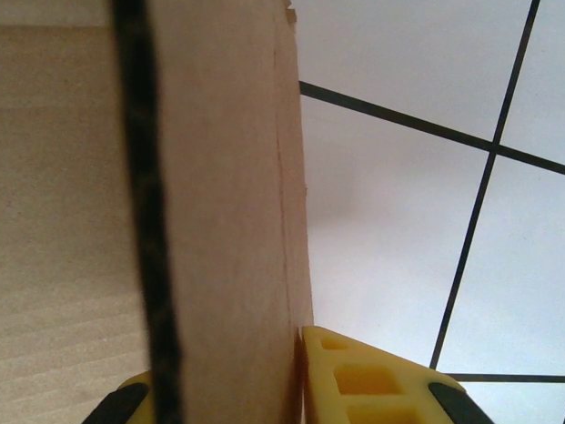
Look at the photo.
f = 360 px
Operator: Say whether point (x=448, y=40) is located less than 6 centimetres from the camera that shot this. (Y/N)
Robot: N.
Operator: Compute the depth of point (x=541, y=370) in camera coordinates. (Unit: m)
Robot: 0.179
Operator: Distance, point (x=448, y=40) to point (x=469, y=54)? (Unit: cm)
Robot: 1.1
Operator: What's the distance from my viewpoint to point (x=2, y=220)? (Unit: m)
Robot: 0.094
